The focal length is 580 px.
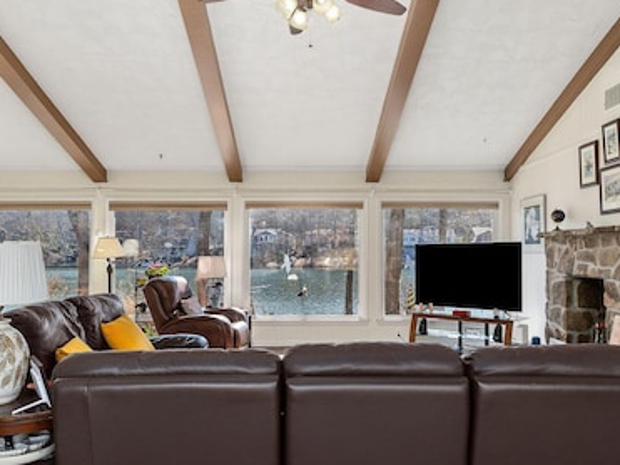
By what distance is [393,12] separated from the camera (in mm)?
3438

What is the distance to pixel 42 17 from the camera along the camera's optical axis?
4767 mm

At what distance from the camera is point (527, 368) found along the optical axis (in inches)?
71.3

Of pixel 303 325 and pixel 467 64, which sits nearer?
pixel 467 64

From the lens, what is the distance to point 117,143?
6.81m

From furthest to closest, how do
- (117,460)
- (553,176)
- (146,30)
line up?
(553,176) → (146,30) → (117,460)

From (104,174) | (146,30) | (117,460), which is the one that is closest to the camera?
(117,460)

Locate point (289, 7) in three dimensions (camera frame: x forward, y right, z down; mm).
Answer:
(3184, -109, -1206)

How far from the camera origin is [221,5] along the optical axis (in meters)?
4.68

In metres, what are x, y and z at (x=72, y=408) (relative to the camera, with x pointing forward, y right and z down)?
(1.76, -0.74, 0.55)

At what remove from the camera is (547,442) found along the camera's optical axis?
1785 millimetres

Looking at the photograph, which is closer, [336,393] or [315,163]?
[336,393]

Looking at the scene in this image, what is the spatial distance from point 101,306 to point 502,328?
176 inches

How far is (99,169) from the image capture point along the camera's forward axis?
7.24 metres

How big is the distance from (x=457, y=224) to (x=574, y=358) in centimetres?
593

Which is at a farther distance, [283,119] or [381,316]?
[381,316]

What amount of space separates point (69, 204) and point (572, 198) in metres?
5.99

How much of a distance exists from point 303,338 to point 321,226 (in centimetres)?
149

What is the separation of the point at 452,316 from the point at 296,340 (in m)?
2.08

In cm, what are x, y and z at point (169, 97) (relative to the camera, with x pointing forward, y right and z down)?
(591, -142, -135)

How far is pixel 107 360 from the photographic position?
182 centimetres

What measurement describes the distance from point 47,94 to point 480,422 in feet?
17.9

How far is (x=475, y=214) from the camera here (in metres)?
7.64
